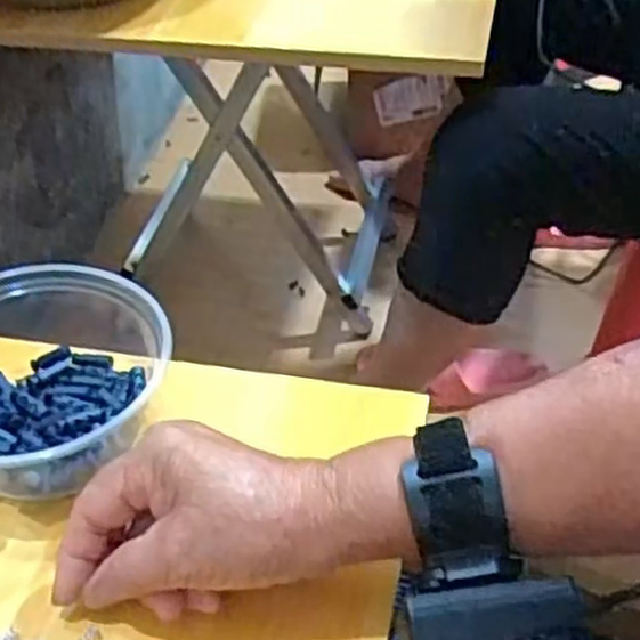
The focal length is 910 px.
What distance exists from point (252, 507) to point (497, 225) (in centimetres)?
59.3

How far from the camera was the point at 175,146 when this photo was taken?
1.63 m

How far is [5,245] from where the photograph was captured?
1131mm

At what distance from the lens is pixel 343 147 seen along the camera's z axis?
1375 mm

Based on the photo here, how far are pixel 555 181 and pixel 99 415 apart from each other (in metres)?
0.56

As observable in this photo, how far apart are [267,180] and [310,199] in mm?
387

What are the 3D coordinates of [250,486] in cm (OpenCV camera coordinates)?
(-2.8, 6.7, 36.2)

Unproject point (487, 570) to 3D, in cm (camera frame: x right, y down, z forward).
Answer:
(6.5, 9.9, 35.6)

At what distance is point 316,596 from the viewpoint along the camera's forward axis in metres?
0.39

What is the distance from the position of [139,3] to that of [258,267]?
20.41 inches

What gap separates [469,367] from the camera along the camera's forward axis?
117.7cm

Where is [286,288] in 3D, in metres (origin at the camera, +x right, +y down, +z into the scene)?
(-0.049, -0.044, 1.329)

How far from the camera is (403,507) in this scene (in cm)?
35.5

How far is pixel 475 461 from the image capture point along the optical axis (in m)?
0.35

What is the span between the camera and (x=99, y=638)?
1.252 feet

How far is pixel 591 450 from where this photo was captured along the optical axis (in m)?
0.34
